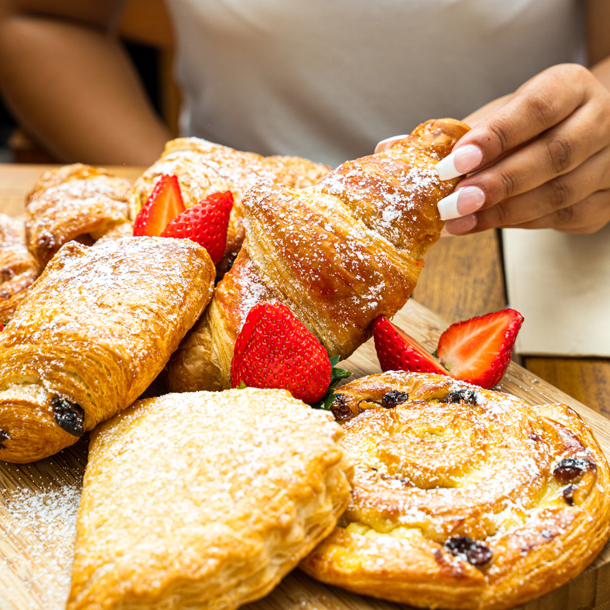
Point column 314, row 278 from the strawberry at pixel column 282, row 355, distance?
34 mm.
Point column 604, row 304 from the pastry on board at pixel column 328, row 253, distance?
172 mm.
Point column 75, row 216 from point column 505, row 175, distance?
182 mm.
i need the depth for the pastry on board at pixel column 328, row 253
339 mm.
